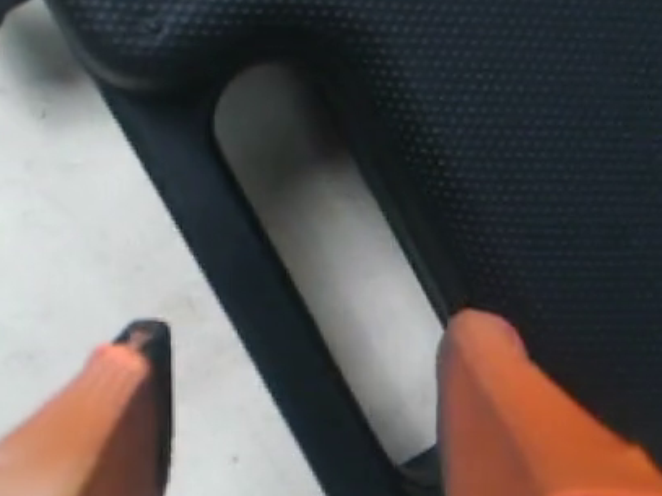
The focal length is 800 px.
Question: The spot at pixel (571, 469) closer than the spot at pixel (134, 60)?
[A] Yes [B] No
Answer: [A]

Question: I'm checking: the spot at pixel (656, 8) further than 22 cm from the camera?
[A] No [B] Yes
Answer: [A]

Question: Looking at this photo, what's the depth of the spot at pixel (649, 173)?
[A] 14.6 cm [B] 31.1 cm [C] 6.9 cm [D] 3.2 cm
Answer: [A]

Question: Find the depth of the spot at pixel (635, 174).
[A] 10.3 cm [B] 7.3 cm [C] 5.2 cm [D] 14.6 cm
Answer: [D]

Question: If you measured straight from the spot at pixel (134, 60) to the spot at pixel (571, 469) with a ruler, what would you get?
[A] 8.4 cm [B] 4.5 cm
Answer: [A]

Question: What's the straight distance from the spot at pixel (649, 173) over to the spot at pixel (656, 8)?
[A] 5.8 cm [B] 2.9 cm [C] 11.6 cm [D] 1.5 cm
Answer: [B]

